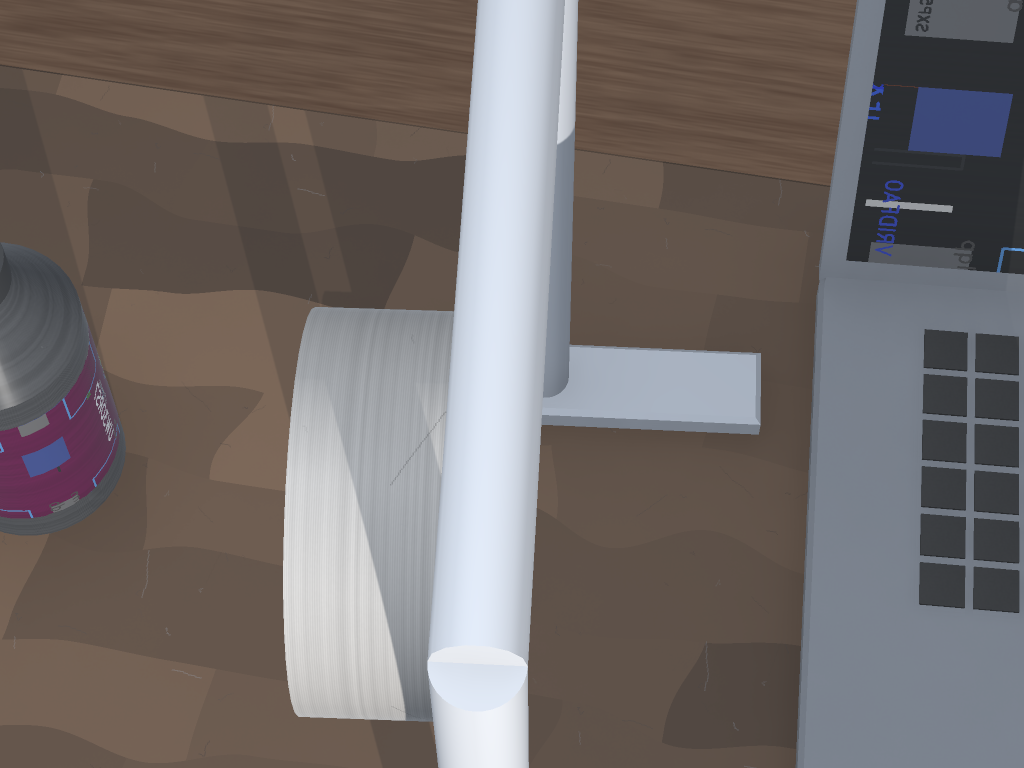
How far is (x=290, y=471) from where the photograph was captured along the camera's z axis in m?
0.53

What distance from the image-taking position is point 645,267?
93.2 cm

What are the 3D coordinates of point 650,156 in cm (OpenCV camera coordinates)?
(9.9, -16.2, 172.5)

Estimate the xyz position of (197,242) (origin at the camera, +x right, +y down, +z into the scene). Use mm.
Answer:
(-122, -55, 939)

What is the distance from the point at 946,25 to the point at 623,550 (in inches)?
8.59

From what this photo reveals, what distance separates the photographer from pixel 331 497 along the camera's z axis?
1.728ft

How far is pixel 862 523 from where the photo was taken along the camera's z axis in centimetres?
86.8

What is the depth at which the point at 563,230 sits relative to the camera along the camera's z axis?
79.2 centimetres

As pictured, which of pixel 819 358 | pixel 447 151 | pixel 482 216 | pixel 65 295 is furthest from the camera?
pixel 447 151

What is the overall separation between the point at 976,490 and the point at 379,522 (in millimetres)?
398

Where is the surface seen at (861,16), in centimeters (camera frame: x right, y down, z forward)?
(12.1, -12.7, 83.6)

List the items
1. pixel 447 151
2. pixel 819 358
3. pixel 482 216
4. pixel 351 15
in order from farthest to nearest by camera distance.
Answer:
pixel 351 15 → pixel 447 151 → pixel 819 358 → pixel 482 216

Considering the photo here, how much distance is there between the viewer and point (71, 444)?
0.84 metres

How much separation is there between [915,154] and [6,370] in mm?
331

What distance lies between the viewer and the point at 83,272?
3.062ft

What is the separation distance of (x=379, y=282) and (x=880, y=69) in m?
0.21

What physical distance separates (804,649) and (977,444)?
0.339 feet

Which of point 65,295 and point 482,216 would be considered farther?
point 65,295

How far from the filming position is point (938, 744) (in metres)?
0.83

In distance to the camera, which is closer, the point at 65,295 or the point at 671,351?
the point at 65,295

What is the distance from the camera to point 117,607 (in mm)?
868

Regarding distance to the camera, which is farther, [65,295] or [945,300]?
[945,300]

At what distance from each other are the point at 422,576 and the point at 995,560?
384mm
